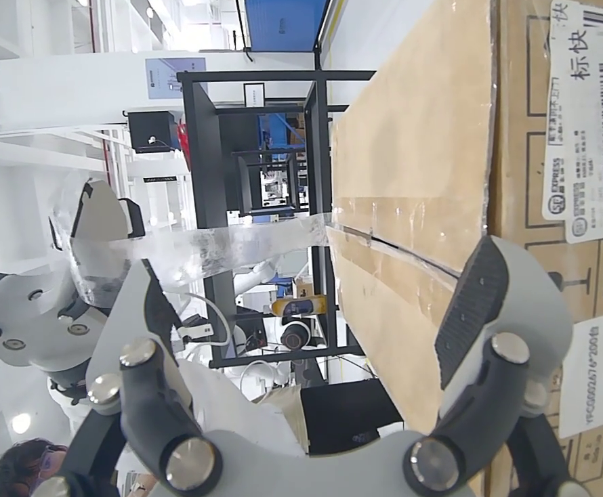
Tell me which of point (539, 354) and point (586, 441) is more distant from the lens. Answer in a sentence. -> Point (586, 441) is the more distant one.
Tell me which of point (454, 224) and point (561, 158) is more distant from the lens. Answer in a sentence. -> Point (454, 224) is the more distant one.
Tell me which of point (494, 266) and point (51, 177) is more distant from the lens. Answer in a sentence. -> Point (51, 177) is the more distant one.
What's the camera depth reading for point (452, 64)? Tell me briefly. -> Roughly 127 mm.
What's the 3D distance point (452, 64) to point (494, 266)? Answer in a sentence. -> I'd say 92 mm.
